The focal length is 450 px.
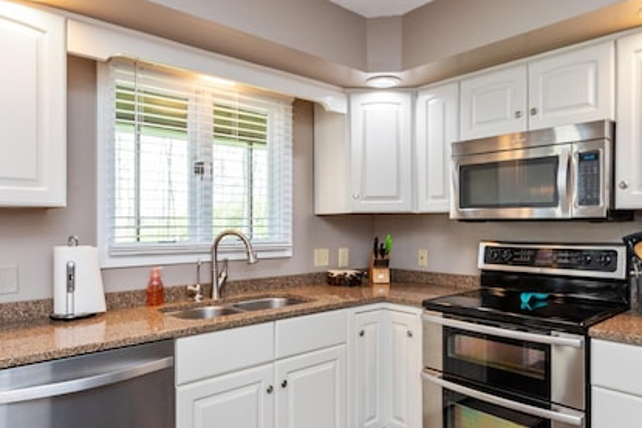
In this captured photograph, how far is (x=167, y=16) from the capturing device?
192 cm

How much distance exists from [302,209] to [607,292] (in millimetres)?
1782

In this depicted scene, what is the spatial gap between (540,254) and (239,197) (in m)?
1.73

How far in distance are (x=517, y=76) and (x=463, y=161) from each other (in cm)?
51

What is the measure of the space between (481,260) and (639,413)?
1.15m

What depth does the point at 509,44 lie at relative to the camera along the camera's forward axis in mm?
2183

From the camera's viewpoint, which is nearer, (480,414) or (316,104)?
(480,414)

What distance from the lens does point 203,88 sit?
8.34ft

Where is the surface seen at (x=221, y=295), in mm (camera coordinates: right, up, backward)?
(-545, -454, -2506)

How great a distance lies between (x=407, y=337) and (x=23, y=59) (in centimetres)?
215

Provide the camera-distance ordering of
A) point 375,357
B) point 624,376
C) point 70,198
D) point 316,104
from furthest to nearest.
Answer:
point 316,104
point 375,357
point 70,198
point 624,376

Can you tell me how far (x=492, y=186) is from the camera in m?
2.41

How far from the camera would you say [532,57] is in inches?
90.7

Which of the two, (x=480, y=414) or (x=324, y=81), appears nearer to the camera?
(x=480, y=414)

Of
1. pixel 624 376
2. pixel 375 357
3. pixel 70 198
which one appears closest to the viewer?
pixel 624 376

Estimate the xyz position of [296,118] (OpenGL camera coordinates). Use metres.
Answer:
(-0.16, 0.63, -2.99)

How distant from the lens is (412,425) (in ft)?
7.97

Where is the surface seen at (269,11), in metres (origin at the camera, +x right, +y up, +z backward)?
(-0.24, 0.97, -2.18)

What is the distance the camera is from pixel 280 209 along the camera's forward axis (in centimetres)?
290

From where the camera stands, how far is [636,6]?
1.79 meters

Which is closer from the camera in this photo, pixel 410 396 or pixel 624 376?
pixel 624 376

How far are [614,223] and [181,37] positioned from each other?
234 cm

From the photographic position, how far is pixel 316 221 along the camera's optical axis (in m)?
3.08
